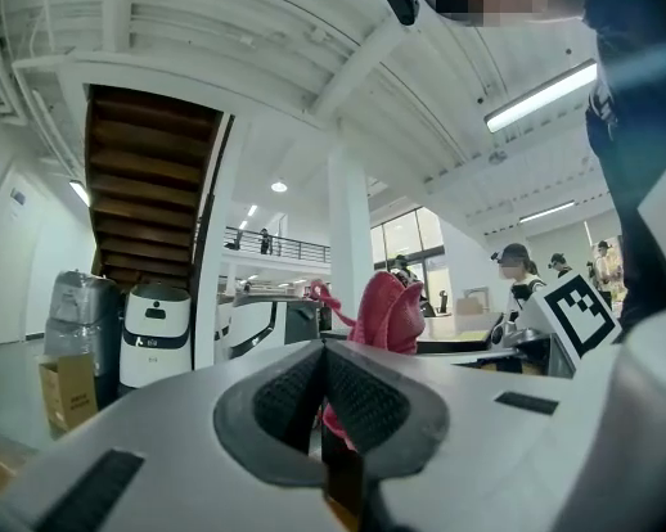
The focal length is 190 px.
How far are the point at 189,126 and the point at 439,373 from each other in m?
2.10

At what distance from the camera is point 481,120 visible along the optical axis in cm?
140.9

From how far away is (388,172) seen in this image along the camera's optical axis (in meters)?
2.02

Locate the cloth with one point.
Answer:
(391,312)

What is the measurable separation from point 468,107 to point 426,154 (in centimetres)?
76.4

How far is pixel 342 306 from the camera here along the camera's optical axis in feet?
4.38

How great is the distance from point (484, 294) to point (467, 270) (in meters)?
0.82

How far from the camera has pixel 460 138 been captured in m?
1.70

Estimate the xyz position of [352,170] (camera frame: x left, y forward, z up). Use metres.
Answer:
(-0.173, 1.494, 0.792)

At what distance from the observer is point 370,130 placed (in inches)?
66.93

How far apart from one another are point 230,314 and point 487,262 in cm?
600.5

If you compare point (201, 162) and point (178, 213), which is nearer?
point (201, 162)

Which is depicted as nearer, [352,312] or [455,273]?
[352,312]

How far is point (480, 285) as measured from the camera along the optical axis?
4.77m

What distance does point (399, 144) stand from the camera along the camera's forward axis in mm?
1890

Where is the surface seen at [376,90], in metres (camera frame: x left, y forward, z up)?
(-0.392, 1.252, 1.469)

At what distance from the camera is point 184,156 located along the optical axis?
135.1 centimetres
